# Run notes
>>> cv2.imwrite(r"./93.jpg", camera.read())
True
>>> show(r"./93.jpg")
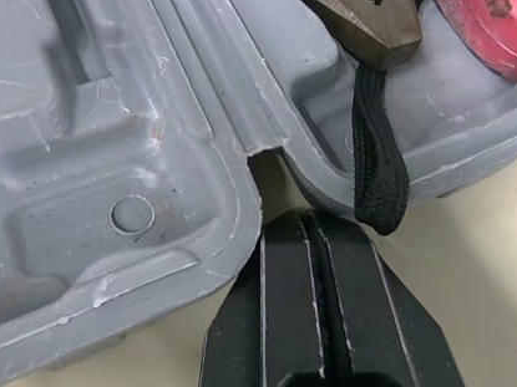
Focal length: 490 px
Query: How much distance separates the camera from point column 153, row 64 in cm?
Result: The scene depth at point column 153, row 64 is 9.1 cm.
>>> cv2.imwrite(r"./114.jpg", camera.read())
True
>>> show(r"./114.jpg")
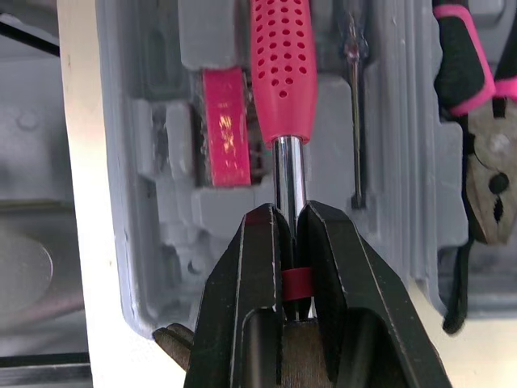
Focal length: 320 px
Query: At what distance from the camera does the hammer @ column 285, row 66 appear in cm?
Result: The distance from the camera to the hammer @ column 285, row 66 is 9.6 cm.
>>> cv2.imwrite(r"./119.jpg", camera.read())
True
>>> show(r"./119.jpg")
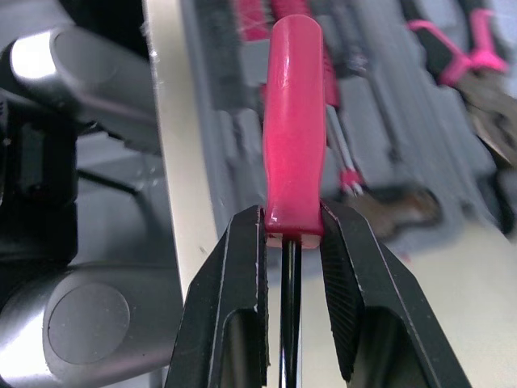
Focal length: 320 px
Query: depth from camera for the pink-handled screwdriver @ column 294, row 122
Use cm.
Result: The scene depth at the pink-handled screwdriver @ column 294, row 122 is 9.9 cm.
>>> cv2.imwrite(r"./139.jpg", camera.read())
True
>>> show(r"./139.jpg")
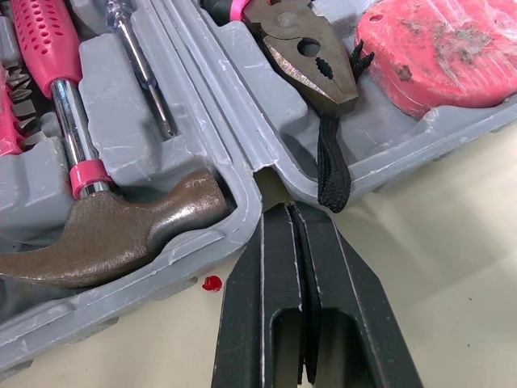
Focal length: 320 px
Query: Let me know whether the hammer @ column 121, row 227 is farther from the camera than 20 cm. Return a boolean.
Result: false
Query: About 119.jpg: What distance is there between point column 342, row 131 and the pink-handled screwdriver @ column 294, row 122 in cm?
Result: Between point column 342, row 131 and the pink-handled screwdriver @ column 294, row 122, the distance is 7.9 cm.
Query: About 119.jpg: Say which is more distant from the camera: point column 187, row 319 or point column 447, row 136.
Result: Between point column 187, row 319 and point column 447, row 136, the object deeper in the scene is point column 447, row 136.
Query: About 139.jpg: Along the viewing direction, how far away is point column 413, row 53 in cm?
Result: Along the camera's viewing axis, point column 413, row 53 is 10.3 cm out.
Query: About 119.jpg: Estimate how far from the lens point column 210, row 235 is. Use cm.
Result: The depth of point column 210, row 235 is 17.2 cm.
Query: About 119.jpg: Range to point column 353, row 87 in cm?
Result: The camera sees point column 353, row 87 at a depth of 17.7 cm.
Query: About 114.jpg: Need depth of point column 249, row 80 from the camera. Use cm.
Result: The z-distance from the camera to point column 249, row 80 is 12.5 cm.
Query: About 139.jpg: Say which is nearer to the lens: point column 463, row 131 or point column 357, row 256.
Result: Of point column 357, row 256 and point column 463, row 131, the one nearer the lens is point column 357, row 256.
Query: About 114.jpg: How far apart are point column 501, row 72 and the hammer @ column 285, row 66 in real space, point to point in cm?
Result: The distance from point column 501, row 72 to the hammer @ column 285, row 66 is 9.5 cm.
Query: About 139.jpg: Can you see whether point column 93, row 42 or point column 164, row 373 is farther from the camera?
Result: Of point column 93, row 42 and point column 164, row 373, the one farther from the camera is point column 93, row 42.
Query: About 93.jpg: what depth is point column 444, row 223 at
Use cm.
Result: Looking through the camera, point column 444, row 223 is about 10.1 cm away.
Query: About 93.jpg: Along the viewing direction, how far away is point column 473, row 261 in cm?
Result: Along the camera's viewing axis, point column 473, row 261 is 10.0 cm out.
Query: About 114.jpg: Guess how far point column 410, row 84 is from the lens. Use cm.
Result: The depth of point column 410, row 84 is 12.2 cm.
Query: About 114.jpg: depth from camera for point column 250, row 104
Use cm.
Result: The estimated depth of point column 250, row 104 from the camera is 12.6 cm.
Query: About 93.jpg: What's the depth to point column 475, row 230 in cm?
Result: The depth of point column 475, row 230 is 10.3 cm.
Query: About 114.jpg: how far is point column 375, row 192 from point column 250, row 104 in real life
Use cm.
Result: A straight line from point column 250, row 104 to point column 375, row 192 would be 6.2 cm long.
